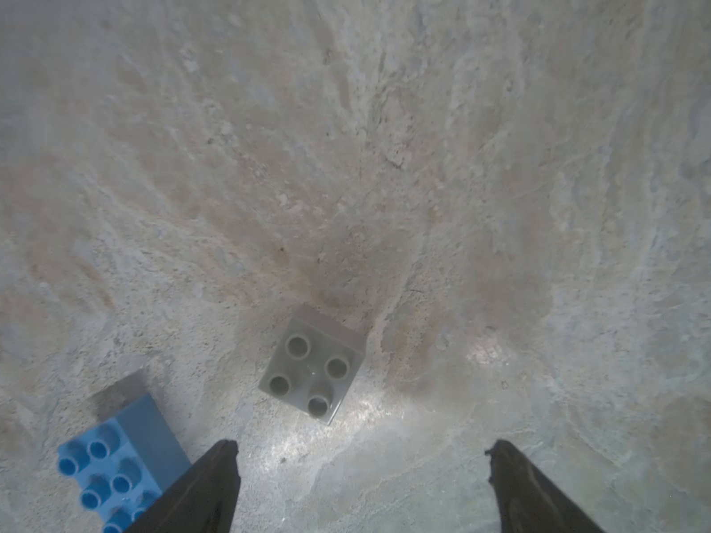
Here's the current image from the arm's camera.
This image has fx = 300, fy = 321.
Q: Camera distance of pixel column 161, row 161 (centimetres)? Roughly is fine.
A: The camera is 13 centimetres from pixel column 161, row 161.
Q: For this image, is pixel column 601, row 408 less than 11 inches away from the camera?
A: yes
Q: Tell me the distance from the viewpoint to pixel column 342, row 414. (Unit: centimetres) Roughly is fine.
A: Depth: 13 centimetres.
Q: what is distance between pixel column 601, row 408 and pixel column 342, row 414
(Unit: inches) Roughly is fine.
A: approx 5 inches
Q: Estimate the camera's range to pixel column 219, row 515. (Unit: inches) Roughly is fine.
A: Close to 3 inches.
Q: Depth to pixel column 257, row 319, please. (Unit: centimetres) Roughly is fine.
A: Roughly 13 centimetres from the viewpoint.
